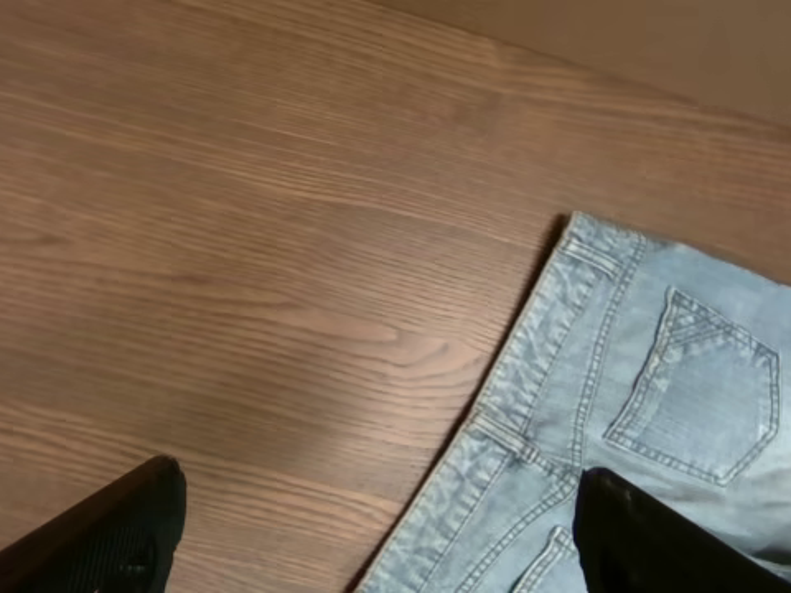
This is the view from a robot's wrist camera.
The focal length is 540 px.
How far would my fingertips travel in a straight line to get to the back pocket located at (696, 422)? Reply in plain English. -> Around 412 mm to the back pocket located at (696, 422).
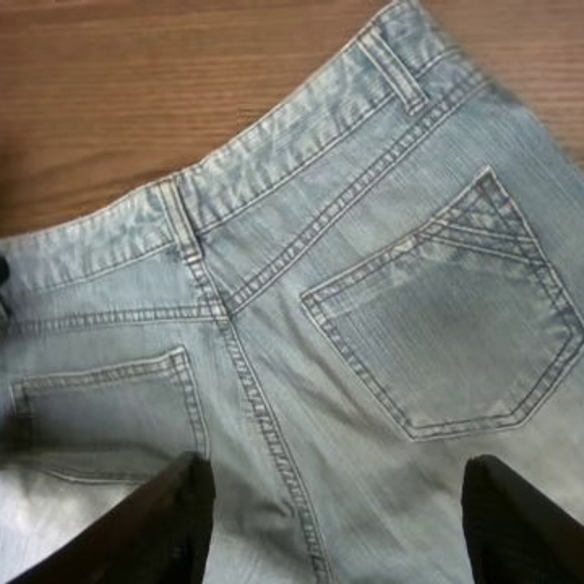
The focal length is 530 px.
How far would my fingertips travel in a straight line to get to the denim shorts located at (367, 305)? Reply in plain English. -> Around 221 mm to the denim shorts.
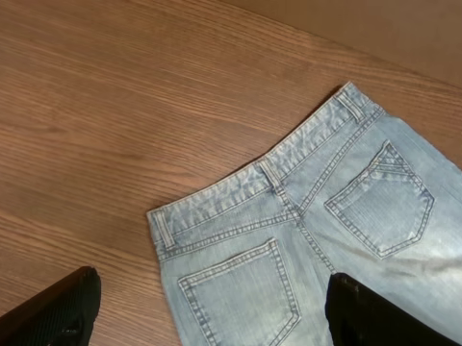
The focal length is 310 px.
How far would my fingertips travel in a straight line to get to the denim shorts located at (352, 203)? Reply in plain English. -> Around 386 mm to the denim shorts.
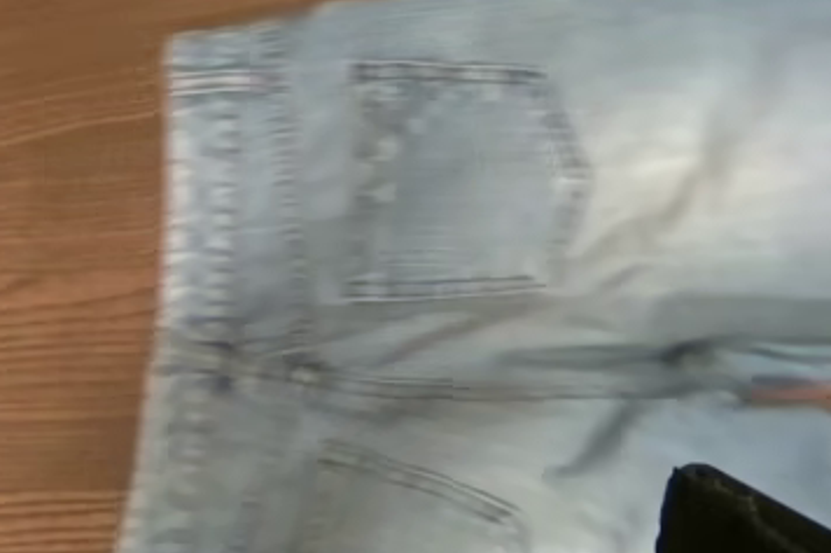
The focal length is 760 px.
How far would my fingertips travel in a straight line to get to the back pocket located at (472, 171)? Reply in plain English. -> Around 338 mm to the back pocket located at (472, 171).
